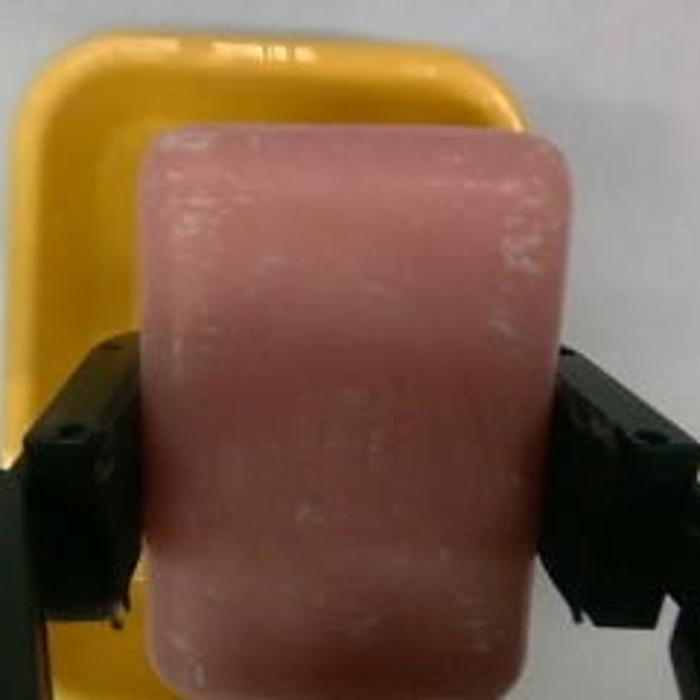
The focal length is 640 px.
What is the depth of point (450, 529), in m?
0.07
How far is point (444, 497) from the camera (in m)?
0.07
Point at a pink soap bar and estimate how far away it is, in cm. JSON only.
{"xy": [354, 246], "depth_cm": 6.4}
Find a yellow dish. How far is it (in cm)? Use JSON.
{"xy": [129, 86], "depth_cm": 11.4}
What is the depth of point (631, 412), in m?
0.07
